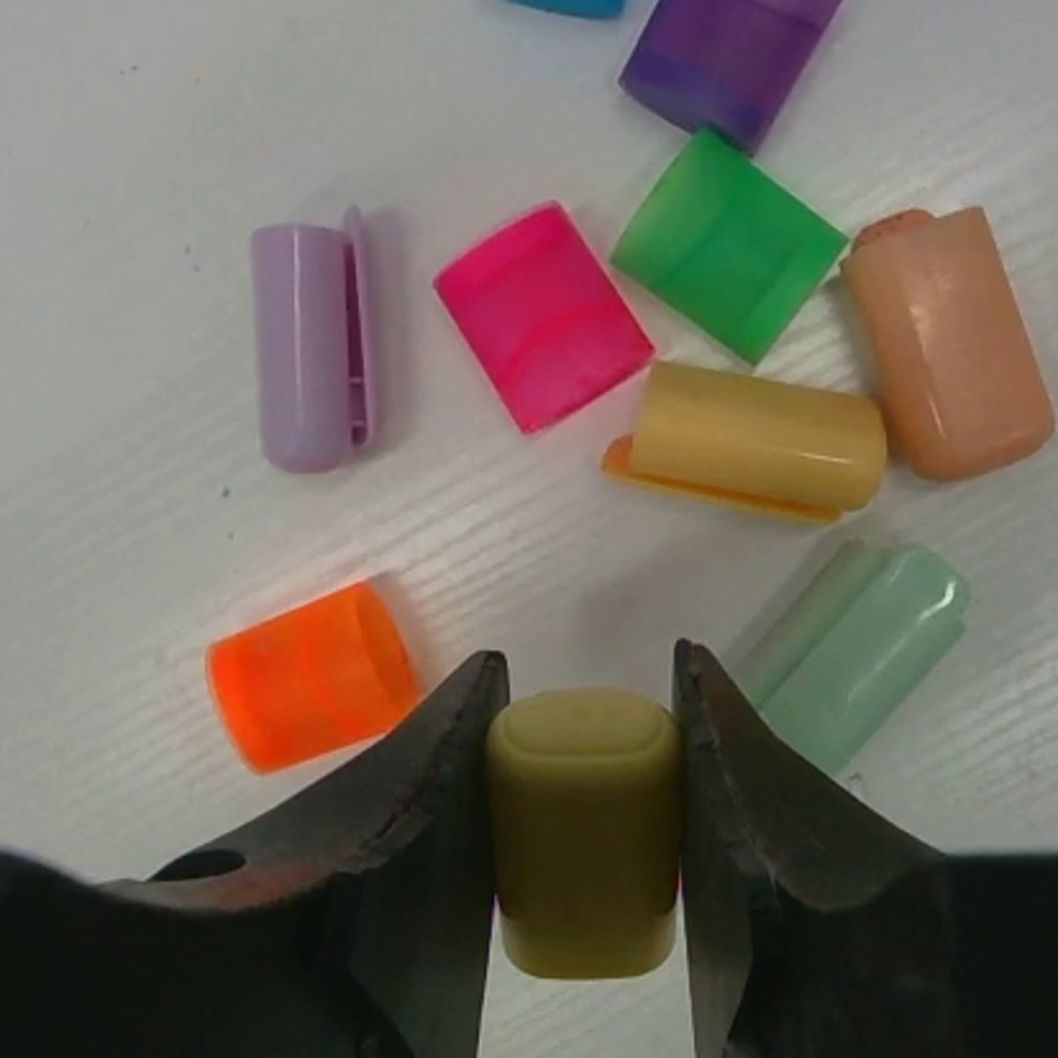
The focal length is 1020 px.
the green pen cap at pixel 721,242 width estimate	3.0 centimetres.
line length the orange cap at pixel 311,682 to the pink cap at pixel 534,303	7.5 centimetres.
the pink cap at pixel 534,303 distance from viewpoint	16.6 centimetres.
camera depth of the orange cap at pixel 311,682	17.4 centimetres.
